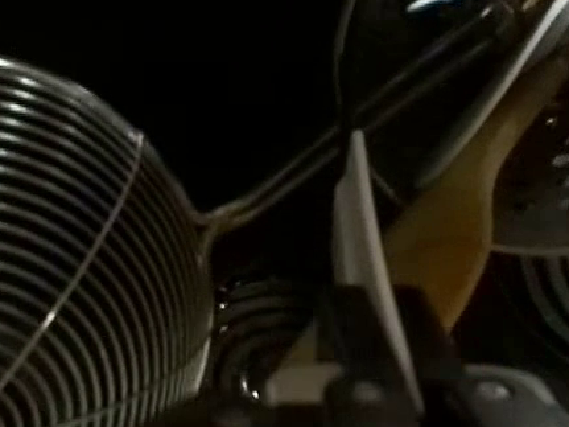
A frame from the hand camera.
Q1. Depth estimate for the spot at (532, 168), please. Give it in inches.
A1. 12.7in

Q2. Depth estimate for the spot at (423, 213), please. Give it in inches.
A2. 10.9in

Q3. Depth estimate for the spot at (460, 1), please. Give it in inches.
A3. 12.3in

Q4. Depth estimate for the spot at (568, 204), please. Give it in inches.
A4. 12.4in

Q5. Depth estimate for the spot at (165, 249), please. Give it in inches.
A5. 9.8in

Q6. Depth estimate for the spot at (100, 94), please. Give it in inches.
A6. 19.5in

